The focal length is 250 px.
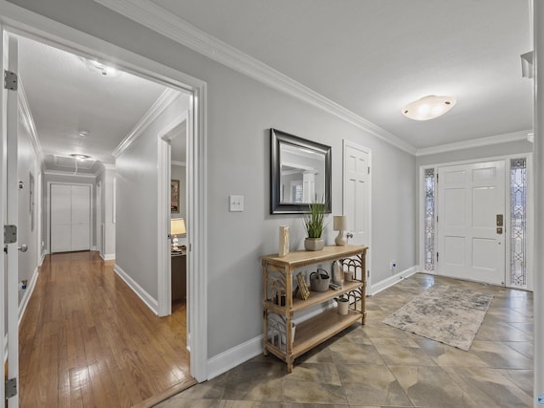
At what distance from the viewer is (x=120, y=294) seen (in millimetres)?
3381

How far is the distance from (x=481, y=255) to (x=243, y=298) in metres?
4.23

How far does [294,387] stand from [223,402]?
47 centimetres

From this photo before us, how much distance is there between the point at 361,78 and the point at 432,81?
2.18ft

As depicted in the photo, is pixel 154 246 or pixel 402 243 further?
pixel 402 243

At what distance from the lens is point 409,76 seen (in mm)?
2213

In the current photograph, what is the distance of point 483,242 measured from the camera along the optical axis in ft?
13.3

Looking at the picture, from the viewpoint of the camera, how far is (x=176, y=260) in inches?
124

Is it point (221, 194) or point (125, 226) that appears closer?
point (221, 194)

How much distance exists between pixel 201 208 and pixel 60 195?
7.32 meters

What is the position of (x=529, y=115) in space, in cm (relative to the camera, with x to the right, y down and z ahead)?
(319, -110, 310)

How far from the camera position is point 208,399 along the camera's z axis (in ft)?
5.07

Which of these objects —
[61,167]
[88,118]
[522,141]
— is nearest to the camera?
[88,118]

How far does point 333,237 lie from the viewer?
2.88m

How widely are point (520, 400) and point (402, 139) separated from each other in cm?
354

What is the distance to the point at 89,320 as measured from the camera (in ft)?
8.62

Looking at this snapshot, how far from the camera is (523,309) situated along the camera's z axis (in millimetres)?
2966

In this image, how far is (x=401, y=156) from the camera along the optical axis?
14.0 feet

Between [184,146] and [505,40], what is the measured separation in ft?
12.6

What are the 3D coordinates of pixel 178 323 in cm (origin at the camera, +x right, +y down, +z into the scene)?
(-98, 125, 259)

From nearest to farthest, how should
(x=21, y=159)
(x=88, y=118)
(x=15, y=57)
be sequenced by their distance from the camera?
1. (x=15, y=57)
2. (x=21, y=159)
3. (x=88, y=118)

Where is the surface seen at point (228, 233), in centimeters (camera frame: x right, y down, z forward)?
(-33, 22, 187)

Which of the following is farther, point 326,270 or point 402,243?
point 402,243
